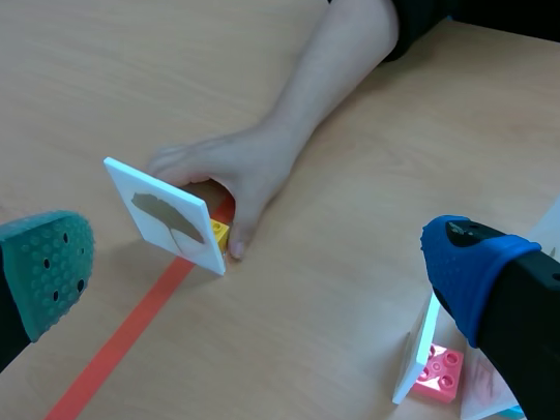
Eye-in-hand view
Input: From the camera, how far is the spot at (541, 230)?
Output: Around 8.3 inches
Input: From this vantage point, how far off is the spot at (308, 247)?
Output: Around 14.3 inches
Input: How far back from the lens is the spot at (81, 234)?
Output: Around 4.2 inches
